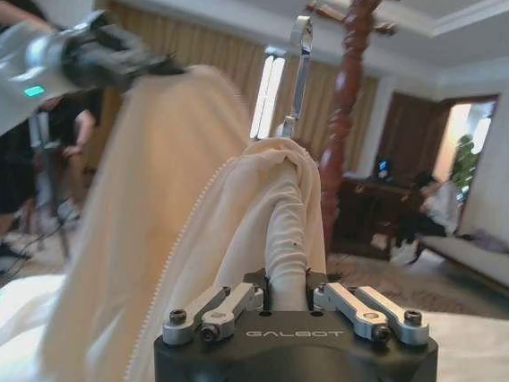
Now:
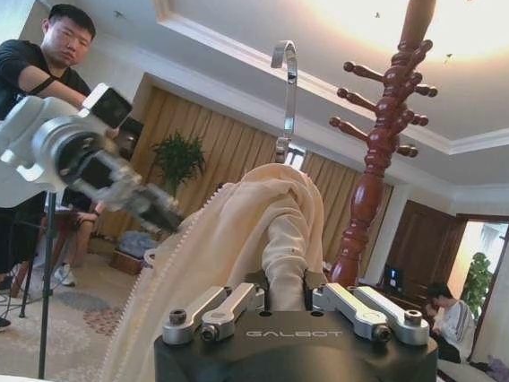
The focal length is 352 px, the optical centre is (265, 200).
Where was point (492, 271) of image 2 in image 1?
[478, 151]
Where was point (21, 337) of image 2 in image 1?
[46, 266]
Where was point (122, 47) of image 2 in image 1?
out of view
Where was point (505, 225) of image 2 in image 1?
[490, 104]
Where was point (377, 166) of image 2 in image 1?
[356, 49]
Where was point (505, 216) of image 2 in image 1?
[490, 95]
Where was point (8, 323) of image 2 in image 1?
[30, 256]
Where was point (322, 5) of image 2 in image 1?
out of view
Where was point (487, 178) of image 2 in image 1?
[472, 58]
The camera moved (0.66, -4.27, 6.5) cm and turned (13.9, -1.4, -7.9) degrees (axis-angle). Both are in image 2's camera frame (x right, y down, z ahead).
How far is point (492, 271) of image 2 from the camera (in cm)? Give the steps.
Same point in image 1: (478, 151)
Lens distortion: small
Corrected for the turn = (478, 151) rotated by (-13.9, 1.4, 7.9) degrees = (490, 268)
Shift in y = 268 - 271 = -3 px, too small to triangulate
Depth ≈ 390.1 cm
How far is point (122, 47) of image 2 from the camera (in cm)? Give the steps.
Same point in image 1: out of view, so can't triangulate
Depth ≈ 411.9 cm
